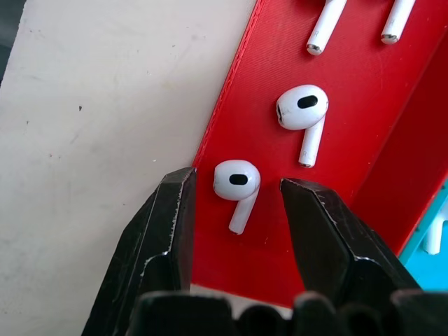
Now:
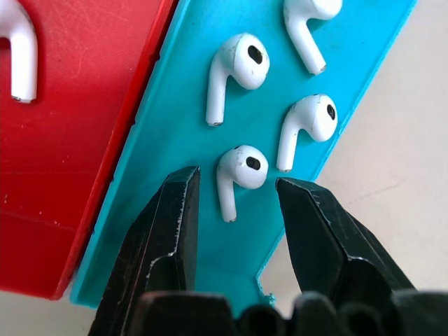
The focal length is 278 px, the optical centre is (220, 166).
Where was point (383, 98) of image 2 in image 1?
out of view
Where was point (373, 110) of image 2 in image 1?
out of view
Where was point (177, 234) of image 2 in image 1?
on the gripper
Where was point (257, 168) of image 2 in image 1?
moved
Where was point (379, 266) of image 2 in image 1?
on the gripper
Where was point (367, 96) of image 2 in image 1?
out of view
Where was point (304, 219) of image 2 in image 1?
on the gripper
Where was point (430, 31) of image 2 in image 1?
out of view
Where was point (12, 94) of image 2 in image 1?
[305, 162]
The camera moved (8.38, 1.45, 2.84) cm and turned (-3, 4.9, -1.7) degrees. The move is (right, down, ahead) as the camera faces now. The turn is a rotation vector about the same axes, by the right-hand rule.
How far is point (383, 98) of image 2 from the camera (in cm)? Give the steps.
In image 1: out of view, so can't triangulate
Depth ~ 10.7 cm
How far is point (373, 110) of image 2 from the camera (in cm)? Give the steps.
In image 1: out of view, so can't triangulate
Depth ~ 10.8 cm
